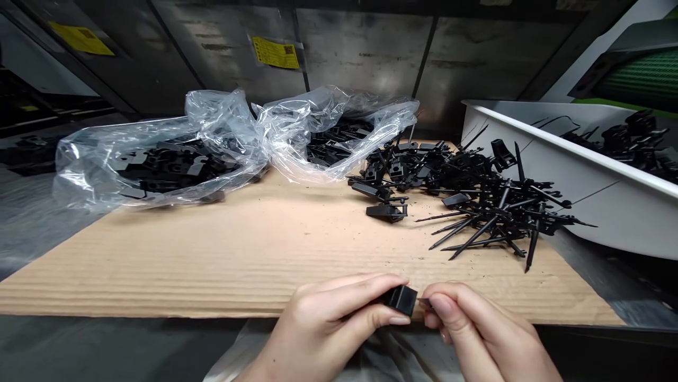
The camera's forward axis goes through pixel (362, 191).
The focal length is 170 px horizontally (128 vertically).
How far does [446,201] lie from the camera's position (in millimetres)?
236

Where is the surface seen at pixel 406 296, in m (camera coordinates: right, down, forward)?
(0.031, 0.098, 0.118)

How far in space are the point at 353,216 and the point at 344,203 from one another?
0.031 m

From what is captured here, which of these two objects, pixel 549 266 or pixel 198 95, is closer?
pixel 549 266

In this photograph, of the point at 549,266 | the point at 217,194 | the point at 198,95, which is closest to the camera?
the point at 549,266

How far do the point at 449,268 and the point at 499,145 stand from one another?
224 mm

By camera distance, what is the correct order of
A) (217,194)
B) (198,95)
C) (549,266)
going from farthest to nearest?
(198,95) → (217,194) → (549,266)

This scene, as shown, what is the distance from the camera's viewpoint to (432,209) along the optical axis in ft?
0.806

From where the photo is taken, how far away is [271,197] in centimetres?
25.0

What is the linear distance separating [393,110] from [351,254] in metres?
0.295

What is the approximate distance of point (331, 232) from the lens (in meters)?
0.206

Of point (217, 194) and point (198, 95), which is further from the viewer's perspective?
point (198, 95)

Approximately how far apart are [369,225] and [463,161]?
0.564 feet

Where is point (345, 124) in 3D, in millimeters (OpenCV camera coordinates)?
(-40, -201, 389)

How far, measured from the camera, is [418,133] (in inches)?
21.15

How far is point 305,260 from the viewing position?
0.176 m

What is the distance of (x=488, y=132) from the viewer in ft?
1.081

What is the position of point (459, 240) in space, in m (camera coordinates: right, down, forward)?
(0.118, 0.080, 0.205)

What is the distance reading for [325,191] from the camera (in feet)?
0.869

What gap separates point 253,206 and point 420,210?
0.237 m

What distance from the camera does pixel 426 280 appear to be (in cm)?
16.6

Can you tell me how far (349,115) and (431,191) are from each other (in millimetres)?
318
